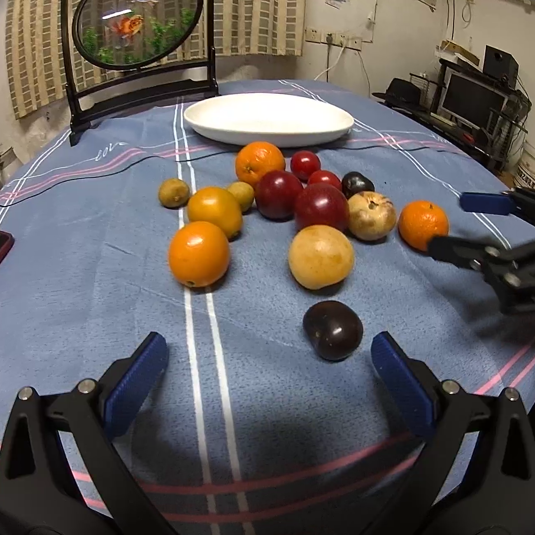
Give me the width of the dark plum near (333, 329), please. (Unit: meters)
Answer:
0.027 m
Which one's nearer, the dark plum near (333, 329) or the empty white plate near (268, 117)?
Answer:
the dark plum
